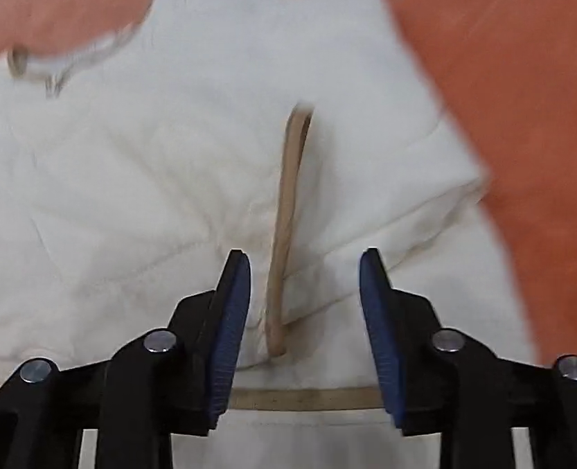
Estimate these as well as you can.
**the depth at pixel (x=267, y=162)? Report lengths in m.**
0.208 m

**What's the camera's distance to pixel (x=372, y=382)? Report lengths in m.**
0.148 m

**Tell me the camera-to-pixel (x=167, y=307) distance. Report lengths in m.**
0.180 m

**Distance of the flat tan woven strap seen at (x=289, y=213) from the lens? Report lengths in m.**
0.171 m

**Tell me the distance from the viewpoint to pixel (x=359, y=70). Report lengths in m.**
0.214 m

